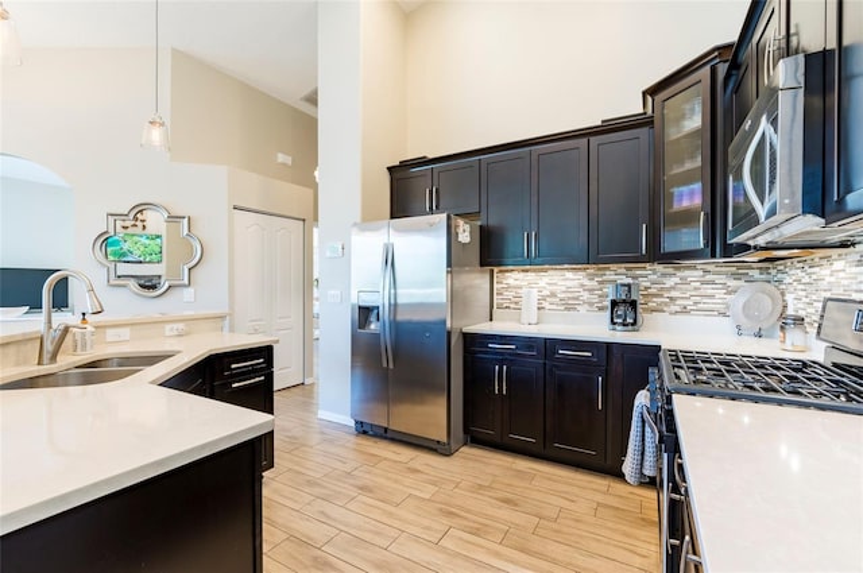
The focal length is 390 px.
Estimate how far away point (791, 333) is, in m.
2.109
